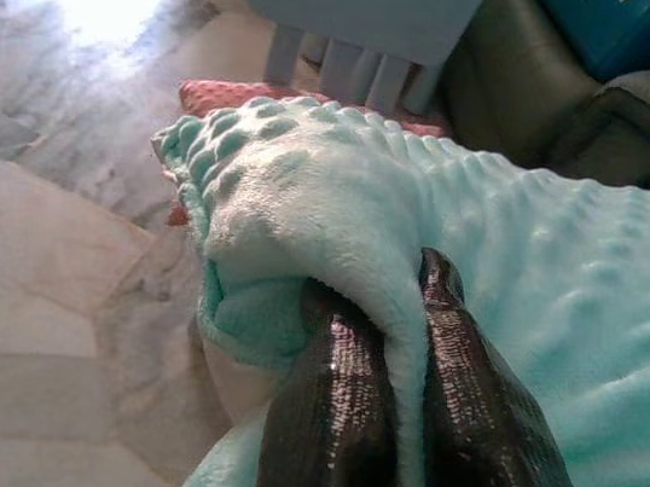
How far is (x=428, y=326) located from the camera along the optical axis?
0.233ft

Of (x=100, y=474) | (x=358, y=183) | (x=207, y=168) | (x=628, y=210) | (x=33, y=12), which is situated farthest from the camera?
(x=33, y=12)

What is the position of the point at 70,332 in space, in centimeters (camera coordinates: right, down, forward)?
(-39.4, 13.9, 77.7)

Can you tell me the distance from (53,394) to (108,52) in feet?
2.67

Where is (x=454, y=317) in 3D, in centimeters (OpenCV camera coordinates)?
(1.9, 1.1, 7.2)

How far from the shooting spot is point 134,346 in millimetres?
792

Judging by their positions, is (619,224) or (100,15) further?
(100,15)

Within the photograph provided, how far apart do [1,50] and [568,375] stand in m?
1.29

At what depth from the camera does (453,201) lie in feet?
0.46

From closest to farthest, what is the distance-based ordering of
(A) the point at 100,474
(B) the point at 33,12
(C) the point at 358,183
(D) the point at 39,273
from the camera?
(C) the point at 358,183 → (A) the point at 100,474 → (D) the point at 39,273 → (B) the point at 33,12

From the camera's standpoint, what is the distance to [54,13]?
1.20 meters

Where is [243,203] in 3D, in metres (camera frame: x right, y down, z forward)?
(-0.016, -0.008, 0.096)

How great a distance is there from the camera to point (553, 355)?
0.10m

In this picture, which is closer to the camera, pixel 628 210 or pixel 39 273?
pixel 628 210

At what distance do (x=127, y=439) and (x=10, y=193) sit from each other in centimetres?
48.8

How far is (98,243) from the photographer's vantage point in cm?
88.0

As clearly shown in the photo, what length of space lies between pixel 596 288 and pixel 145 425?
73.3 centimetres

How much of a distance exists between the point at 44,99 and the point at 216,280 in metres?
1.11

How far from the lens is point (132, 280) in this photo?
0.86 meters

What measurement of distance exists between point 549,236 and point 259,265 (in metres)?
0.09

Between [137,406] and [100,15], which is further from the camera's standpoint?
[100,15]

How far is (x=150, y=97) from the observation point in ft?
3.70

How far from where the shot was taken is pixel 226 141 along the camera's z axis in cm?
13.9
